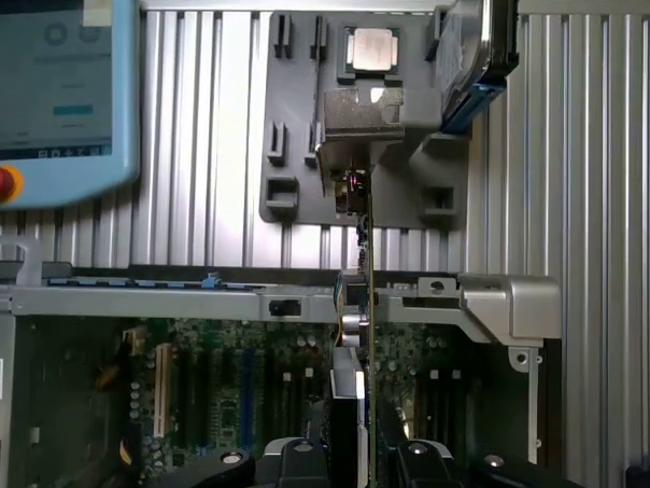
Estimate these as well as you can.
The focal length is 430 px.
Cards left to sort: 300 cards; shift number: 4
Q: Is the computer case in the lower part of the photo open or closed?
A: The computer case is open, with its insides exposed.
Q: I'm trying to figure out if the teach pendant at x=48, y=87 or the point at x=73, y=289 is closer to the camera. Which?
A: the point at x=73, y=289
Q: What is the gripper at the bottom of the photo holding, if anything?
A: It is holding a circuit card with a metal bracket, seen edge-on.
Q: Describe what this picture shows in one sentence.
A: A robot gripper holds an expansion card above an open computer case on a ridged metal surface, with a dark grey parts holder and a light blue control pendant nearby.
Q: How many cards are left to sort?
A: There are 300 cards left to sort.
